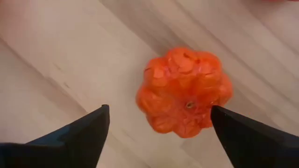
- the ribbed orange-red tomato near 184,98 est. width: 6.5 cm
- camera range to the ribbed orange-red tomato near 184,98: 11.3 cm
